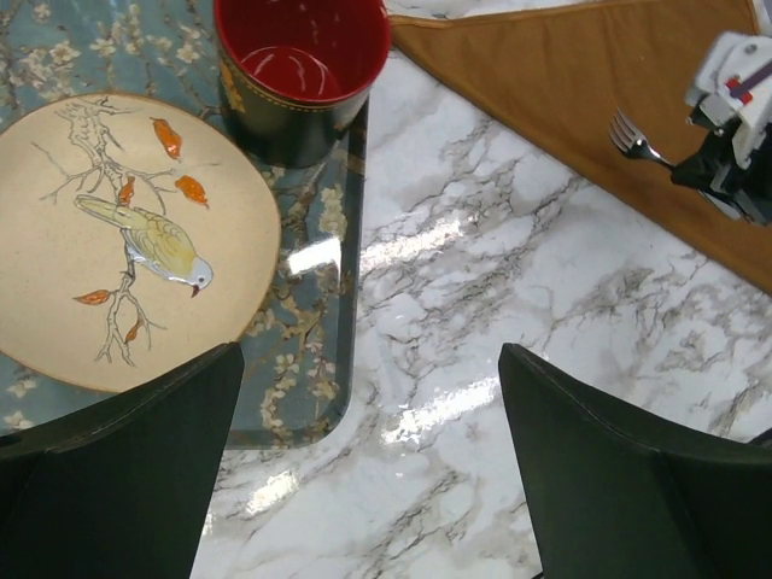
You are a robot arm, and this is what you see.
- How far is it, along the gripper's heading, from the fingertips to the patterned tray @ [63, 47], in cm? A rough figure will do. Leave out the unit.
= 28
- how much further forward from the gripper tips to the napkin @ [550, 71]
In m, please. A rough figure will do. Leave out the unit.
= 0.39
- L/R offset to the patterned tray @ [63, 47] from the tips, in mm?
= 232 left
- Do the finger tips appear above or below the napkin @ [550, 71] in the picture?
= Below.
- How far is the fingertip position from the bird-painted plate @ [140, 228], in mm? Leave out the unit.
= 260
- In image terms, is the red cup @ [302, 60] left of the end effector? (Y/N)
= Y.
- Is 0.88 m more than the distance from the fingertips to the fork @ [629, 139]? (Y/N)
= Y.
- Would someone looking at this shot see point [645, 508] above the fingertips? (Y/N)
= N.
